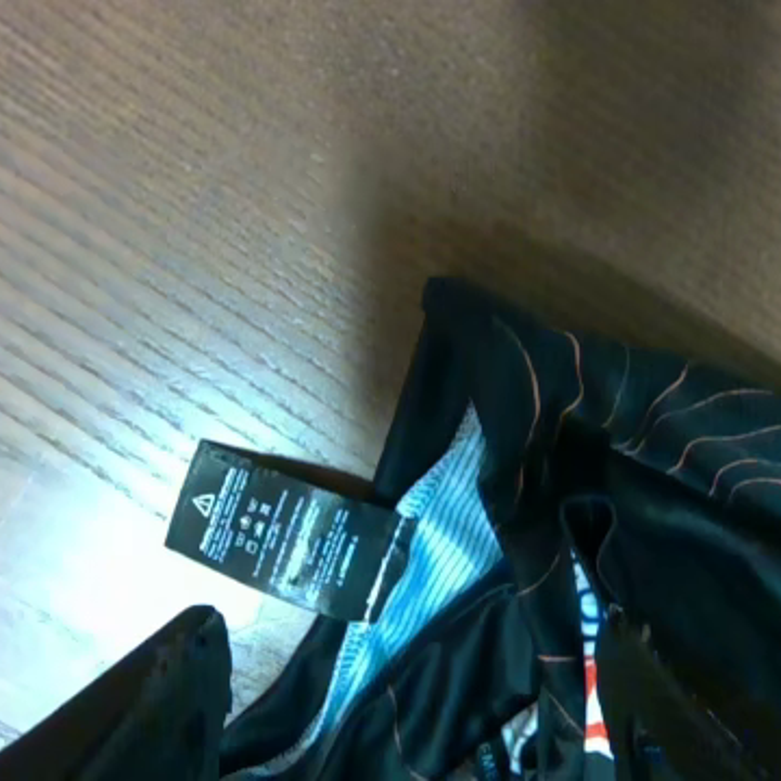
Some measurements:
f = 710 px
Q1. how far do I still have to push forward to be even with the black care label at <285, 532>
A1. 0.073 meters

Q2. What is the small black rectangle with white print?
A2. It is a care label attached to the fabric.

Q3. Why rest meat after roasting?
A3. Resting lets the juices settle so the meat stays moist when cut.

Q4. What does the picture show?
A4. Dark fabric with thin wavy lines and a printed tag lies on a wood-grain surface, with dark gripper fingers at the bottom edge.

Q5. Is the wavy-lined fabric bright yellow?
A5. No, the fabric with the wavy lines is dark, close to black.

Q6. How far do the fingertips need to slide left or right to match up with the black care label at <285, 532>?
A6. left 0.032 meters

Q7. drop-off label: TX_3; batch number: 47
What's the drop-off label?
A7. The drop-off label is TX_3.

